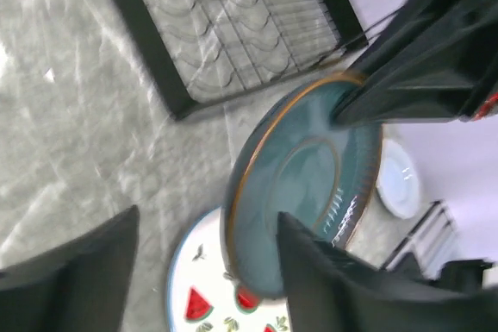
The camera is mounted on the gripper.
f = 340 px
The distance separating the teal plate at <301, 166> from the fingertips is nine centimetres.
